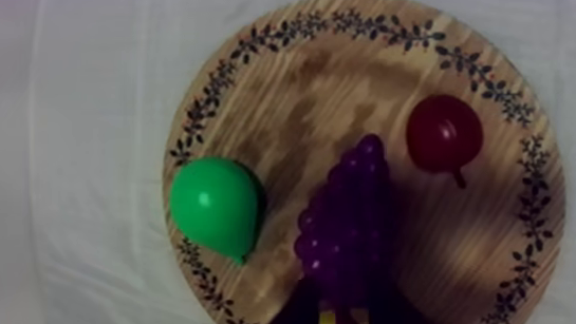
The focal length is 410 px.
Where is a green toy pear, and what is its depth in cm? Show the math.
Position in the image: (215, 206)
Opposite edges: (198, 244), (238, 162)
Size in pixels = √((238 − 198)² + (244 − 162)²) = 91 px
Actual size ≈ 6.7 cm
Depth = focal length × actual size ÷ size in pixels = 410 × 6.7 ÷ 91 = 30.2 cm
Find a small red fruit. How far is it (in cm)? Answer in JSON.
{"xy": [444, 133], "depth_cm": 23.6}
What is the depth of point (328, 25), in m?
0.281
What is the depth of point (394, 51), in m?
0.273
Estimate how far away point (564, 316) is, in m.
0.279
